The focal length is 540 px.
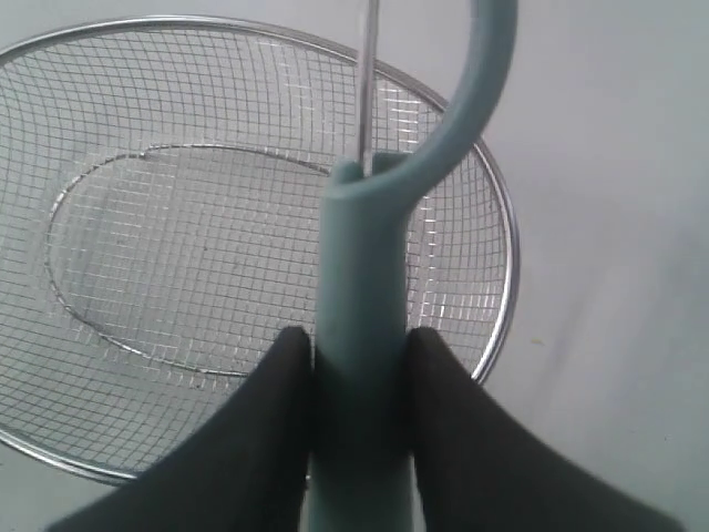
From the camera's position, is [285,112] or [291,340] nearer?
[291,340]

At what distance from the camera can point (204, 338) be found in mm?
306

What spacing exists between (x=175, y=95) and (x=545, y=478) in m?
0.31

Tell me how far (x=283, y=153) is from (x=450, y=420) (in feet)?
0.83

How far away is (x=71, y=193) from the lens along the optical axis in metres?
0.33

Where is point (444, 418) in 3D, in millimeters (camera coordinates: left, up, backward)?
(-14, -26, -82)

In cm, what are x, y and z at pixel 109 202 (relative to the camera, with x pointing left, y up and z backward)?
(14.4, 2.5, -32.5)

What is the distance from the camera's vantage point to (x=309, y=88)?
30.4 centimetres

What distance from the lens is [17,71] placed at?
31.0cm

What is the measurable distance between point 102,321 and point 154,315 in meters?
0.03

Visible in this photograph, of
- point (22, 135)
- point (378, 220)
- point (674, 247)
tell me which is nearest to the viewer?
point (378, 220)

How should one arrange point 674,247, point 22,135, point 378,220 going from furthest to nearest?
point 22,135 → point 674,247 → point 378,220

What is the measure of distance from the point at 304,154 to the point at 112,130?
4.73 inches

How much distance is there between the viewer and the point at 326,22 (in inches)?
12.78

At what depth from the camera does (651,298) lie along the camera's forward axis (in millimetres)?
274

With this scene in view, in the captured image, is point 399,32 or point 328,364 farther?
point 399,32

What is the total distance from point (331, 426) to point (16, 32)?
36.9cm

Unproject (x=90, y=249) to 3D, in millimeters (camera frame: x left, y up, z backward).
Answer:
(154, -3, -322)

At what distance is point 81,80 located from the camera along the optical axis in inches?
12.65

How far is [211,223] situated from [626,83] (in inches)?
9.45

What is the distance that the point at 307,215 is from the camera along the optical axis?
30.7cm

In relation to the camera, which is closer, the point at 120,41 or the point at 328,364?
the point at 328,364

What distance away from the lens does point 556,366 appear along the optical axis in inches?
10.81
